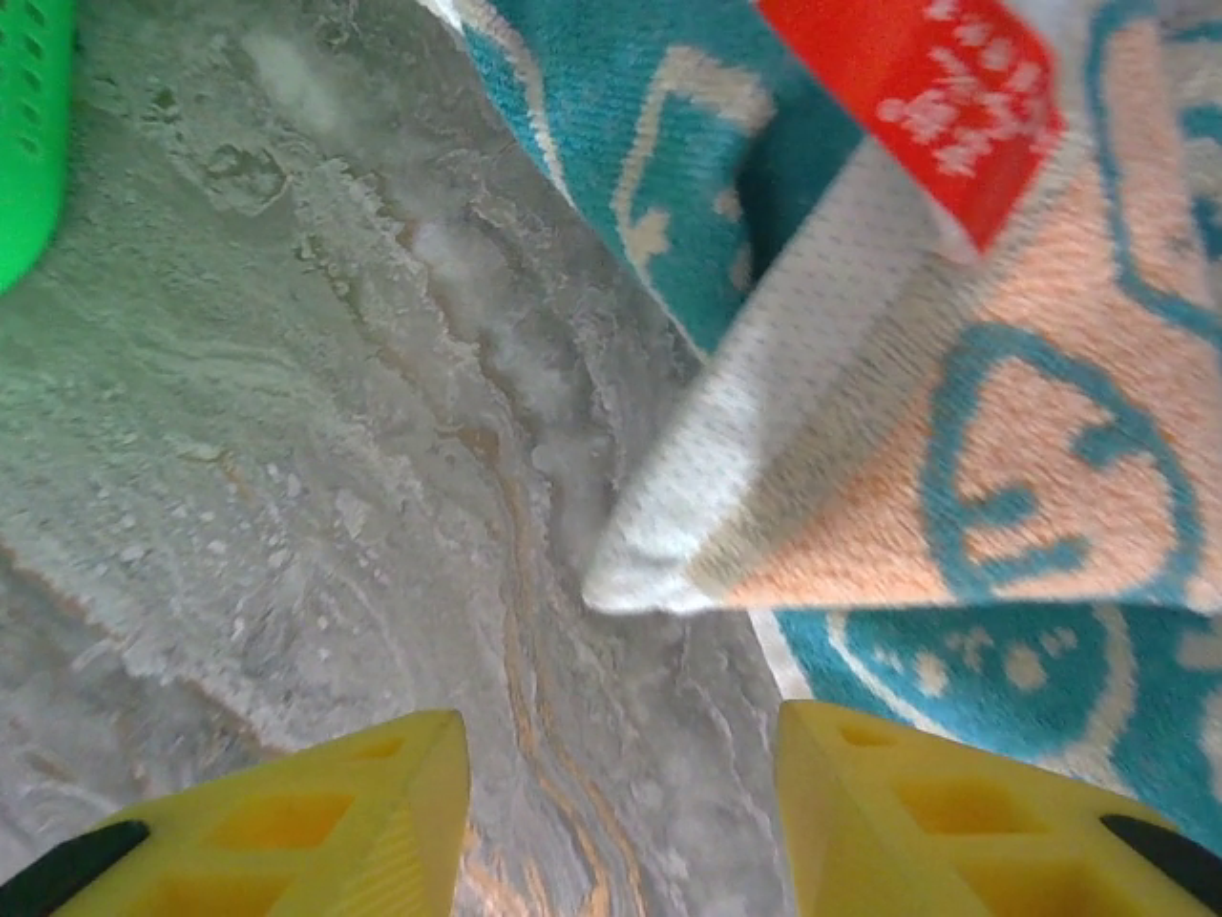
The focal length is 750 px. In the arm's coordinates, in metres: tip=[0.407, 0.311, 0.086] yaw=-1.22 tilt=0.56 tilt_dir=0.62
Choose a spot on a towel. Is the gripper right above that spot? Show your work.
Towel: at (927, 453)
Where the gripper would land: (671, 658)
Error right in the picture ~ 0.041 m
Error up in the picture ~ 0.036 m
Picture right, in the arm's axes = (cos(yaw), sin(yaw)) = (cos(-1.22), sin(-1.22)) = (0.344, -0.939)
Picture up, in the arm's axes = (-sin(yaw), cos(yaw)) = (0.939, 0.344)
Move = error right * picture right + error up * picture up = 0.041 * (0.344, -0.939) + 0.036 * (0.939, 0.344) = (0.048, -0.026) m
New position = tip + move = (0.407, 0.311) + (0.048, -0.026) = (0.455, 0.285) m
Length of the move = sqrt(0.048**2 + (-0.026)**2) = 0.055 m
Lined up (within 0.02 m)? 0.055 >= 0.02, so no
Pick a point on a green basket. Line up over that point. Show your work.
Green basket: at (35, 180)
Where the gripper would land: (671, 658)
Error right in the picture ~ -0.136 m
Error up in the picture ~ 0.107 m
Picture right, in the arm's axes = (cos(yaw), sin(yaw)) = (cos(-1.22), sin(-1.22)) = (0.344, -0.939)
Picture up, in the arm's axes = (-sin(yaw), cos(yaw)) = (0.939, 0.344)
Move = error right * picture right + error up * picture up = -0.136 * (0.344, -0.939) + 0.107 * (0.939, 0.344) = (0.054, 0.165) m
New position = tip + move = (0.407, 0.311) + (0.054, 0.165) = (0.461, 0.476) m
Length of the move = sqrt(0.054**2 + 0.165**2) = 0.174 m
Lined up already (within 0.02 m)? 0.174 >= 0.02, so no
